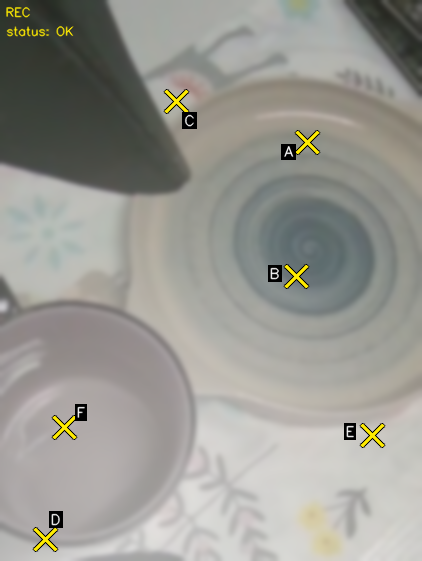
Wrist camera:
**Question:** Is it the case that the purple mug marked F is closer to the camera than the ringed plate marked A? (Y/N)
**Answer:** Y

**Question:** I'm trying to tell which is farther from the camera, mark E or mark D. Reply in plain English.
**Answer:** Measured from the camera, the farther of mark E and mark D is mark E.

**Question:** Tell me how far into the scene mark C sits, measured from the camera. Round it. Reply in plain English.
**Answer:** Seen from the camera, mark C lies at a depth of 42 cm.

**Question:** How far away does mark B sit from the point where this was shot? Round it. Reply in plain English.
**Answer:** Mark B appears at a camera distance of 38 cm.

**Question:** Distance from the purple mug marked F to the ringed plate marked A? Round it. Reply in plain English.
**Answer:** distance from the ringed plate marked A to the purple mug marked F is roughly 20 cm

